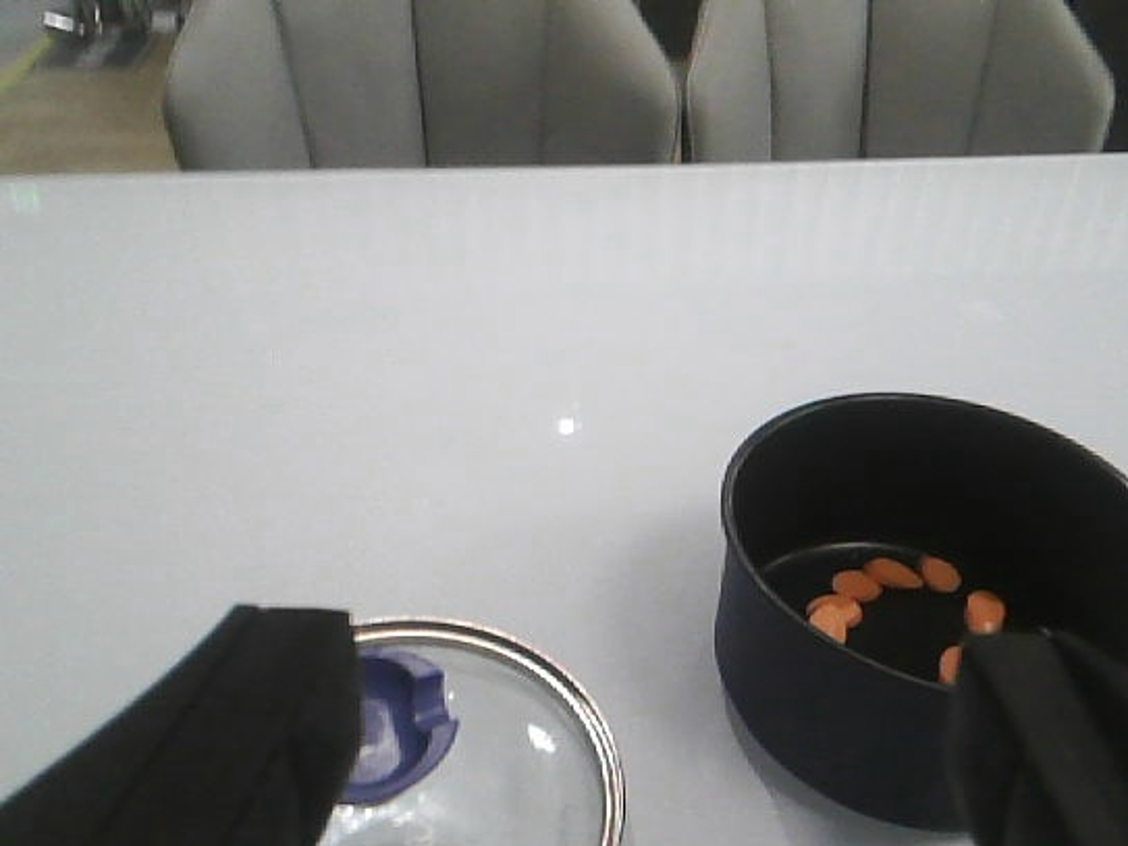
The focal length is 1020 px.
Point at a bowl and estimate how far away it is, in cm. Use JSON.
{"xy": [921, 483], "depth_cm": 45.6}
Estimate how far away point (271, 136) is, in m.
0.97
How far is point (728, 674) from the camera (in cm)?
40.2
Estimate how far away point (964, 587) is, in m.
0.47
